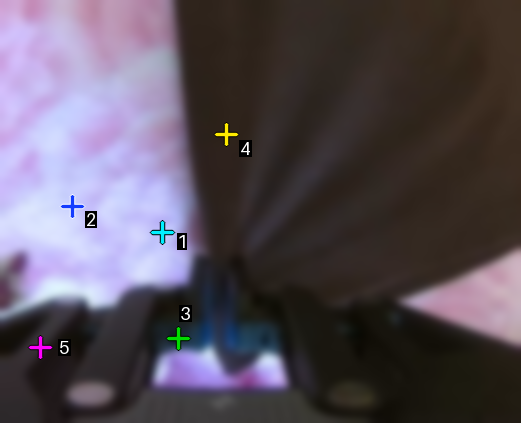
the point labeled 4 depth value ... 186 mm
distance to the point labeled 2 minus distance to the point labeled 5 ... 101 mm
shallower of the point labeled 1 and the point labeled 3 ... The point labeled 3
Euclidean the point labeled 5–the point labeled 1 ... 114 mm
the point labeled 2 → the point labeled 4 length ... 72 mm
